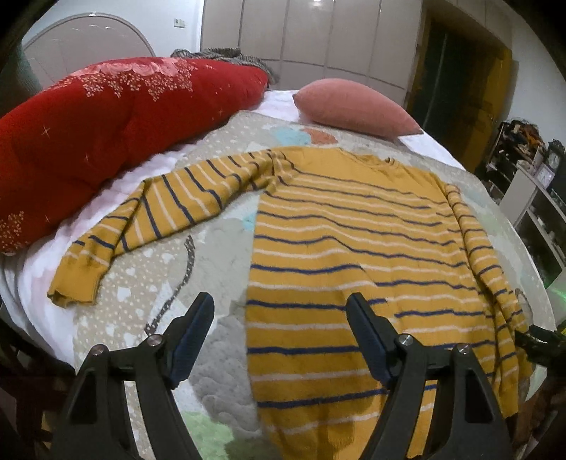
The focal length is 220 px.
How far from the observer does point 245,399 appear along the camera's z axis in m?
0.124

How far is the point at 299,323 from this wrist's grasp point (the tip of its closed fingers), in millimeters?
49

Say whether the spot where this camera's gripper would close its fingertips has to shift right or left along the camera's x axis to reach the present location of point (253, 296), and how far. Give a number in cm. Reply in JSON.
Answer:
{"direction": "left", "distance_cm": 2.2}

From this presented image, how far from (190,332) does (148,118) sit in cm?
39.4

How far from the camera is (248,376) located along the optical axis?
0.136 meters

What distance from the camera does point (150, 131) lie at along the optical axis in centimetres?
32.1

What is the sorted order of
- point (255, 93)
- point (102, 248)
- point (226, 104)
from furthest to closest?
1. point (255, 93)
2. point (226, 104)
3. point (102, 248)

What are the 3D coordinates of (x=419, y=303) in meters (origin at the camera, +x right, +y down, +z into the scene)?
(0.142, 0.068, 0.184)

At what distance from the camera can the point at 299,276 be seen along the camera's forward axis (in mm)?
196

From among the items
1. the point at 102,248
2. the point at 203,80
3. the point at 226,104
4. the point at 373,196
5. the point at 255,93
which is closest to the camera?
the point at 102,248

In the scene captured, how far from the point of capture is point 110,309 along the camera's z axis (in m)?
0.149

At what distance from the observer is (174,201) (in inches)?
10.34

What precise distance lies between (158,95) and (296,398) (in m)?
0.469

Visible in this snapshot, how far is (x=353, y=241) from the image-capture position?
0.247 m

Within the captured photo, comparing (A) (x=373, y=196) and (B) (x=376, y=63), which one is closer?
(A) (x=373, y=196)

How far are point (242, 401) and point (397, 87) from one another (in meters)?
2.455

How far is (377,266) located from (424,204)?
0.204 metres

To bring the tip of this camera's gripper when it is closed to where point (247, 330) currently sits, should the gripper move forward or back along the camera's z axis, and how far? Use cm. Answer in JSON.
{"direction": "forward", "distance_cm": 2.6}

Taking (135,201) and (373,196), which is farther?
(373,196)

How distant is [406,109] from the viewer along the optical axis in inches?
86.46

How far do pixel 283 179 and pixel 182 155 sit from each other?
0.210 m

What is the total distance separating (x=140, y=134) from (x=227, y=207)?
0.242 meters

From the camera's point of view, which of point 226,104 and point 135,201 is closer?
point 135,201

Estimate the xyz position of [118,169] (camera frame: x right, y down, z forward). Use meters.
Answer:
(-0.310, -0.129, 0.316)

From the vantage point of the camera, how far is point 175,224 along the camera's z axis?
0.743ft

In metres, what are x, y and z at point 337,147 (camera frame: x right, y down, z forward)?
(0.129, -0.204, 0.452)

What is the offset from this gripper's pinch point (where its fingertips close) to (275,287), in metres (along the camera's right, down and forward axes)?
(-0.004, 0.008, 0.054)
